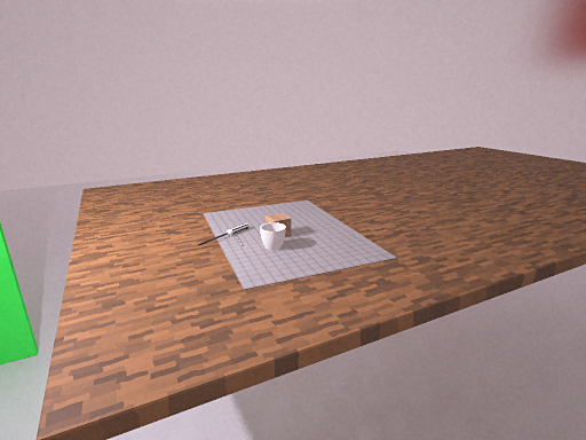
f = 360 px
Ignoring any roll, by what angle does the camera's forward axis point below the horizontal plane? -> 20 degrees.
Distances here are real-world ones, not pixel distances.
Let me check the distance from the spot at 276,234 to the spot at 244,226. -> 14 cm.
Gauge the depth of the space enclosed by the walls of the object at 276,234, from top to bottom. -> 3 cm.
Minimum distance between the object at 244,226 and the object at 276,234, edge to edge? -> 9 cm.
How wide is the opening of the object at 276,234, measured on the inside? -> 5 cm.
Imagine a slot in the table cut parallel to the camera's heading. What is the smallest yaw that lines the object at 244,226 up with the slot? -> 39 degrees.
